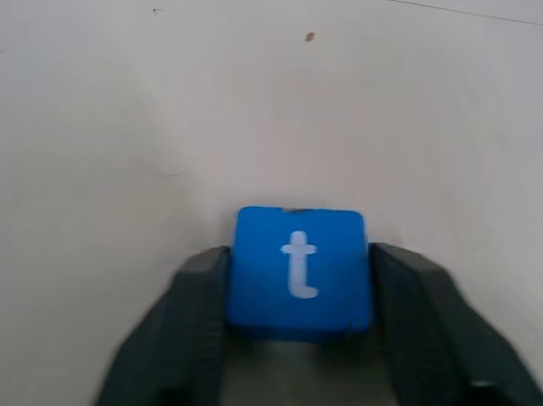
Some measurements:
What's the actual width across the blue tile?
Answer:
3.2 centimeters.
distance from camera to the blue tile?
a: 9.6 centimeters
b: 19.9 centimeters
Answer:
a
